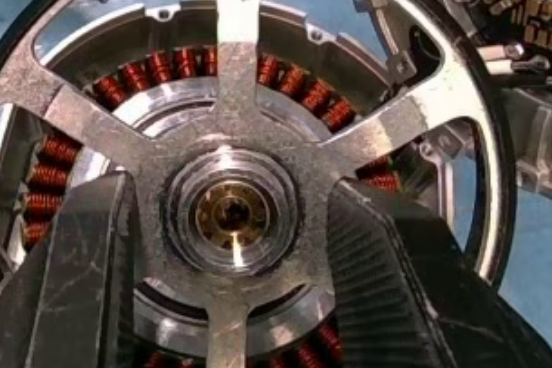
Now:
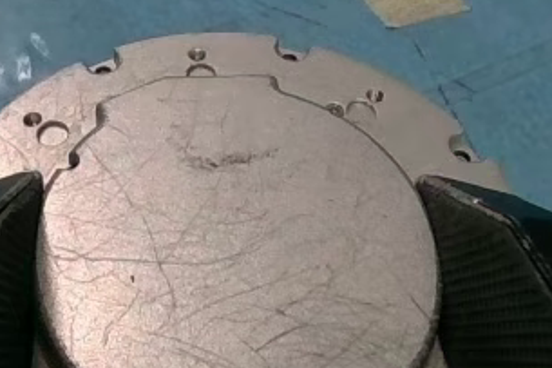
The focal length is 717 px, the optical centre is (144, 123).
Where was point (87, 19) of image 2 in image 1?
out of view
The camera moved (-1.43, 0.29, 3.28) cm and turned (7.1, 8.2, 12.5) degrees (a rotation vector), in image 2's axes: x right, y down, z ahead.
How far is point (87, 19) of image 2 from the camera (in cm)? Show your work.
In image 1: out of view, so can't triangulate
Estimated depth: about 18.3 cm
